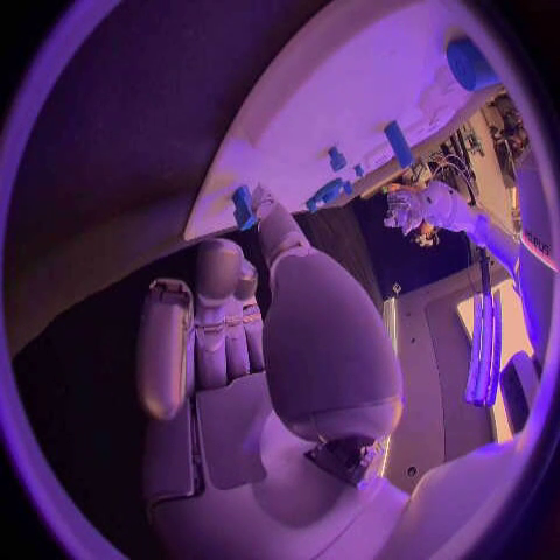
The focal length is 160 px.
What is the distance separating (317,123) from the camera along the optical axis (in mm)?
74

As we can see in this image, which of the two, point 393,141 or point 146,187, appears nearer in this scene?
point 146,187

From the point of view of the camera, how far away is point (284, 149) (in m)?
0.086

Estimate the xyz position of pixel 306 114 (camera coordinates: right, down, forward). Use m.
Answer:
(0.016, -0.069, 0.064)

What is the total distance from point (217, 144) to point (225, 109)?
21 millimetres

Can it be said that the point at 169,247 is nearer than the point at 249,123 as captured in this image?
No

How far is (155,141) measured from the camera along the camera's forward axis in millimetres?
51

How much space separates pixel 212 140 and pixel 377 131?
144 millimetres

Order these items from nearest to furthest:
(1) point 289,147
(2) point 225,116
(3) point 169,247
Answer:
(2) point 225,116, (1) point 289,147, (3) point 169,247

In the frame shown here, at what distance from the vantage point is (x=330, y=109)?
0.214 ft

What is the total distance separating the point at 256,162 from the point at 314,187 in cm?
15.3

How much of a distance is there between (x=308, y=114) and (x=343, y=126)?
40 mm

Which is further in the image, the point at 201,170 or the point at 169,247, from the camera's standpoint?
the point at 169,247

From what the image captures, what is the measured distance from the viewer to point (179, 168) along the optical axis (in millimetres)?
76

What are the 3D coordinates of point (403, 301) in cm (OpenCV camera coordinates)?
(226.1, 31.8, 224.4)

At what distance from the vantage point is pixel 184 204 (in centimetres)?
10.9

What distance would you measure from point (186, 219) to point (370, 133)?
184 millimetres

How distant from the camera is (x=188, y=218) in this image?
129mm

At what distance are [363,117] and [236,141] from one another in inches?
3.59

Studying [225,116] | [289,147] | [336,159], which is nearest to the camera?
[225,116]

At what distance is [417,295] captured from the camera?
6.833 feet

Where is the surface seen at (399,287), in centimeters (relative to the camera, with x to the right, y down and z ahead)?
(220.9, 12.0, 229.4)

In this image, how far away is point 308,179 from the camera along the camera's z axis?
0.189 metres
